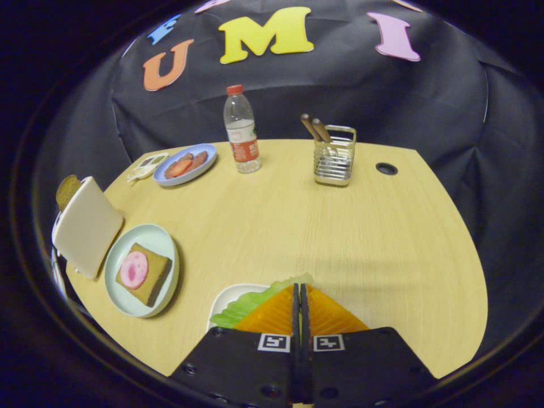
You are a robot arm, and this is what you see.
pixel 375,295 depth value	170 millimetres
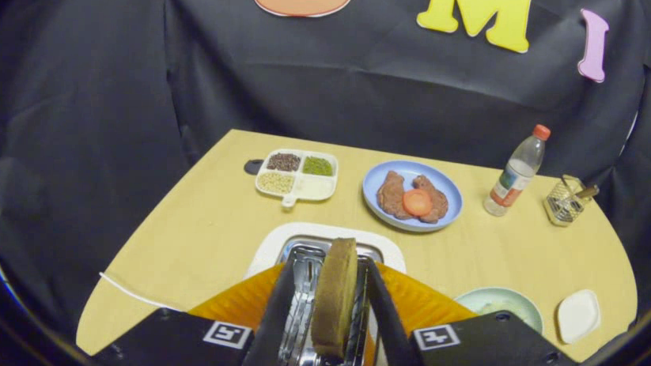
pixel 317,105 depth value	682 millimetres
